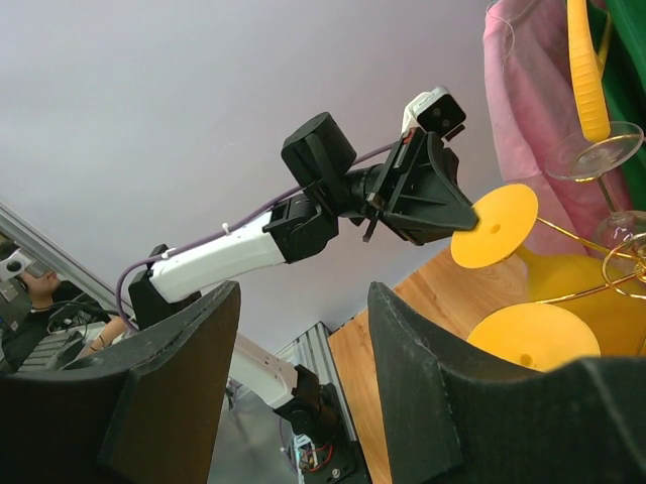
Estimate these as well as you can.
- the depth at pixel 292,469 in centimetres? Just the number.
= 72.5
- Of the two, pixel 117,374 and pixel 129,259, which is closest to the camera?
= pixel 117,374
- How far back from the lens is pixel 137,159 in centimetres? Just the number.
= 77.4
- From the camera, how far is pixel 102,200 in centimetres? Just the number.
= 79.3
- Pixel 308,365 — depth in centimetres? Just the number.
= 90.5
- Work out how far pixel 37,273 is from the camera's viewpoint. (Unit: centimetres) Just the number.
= 80.5
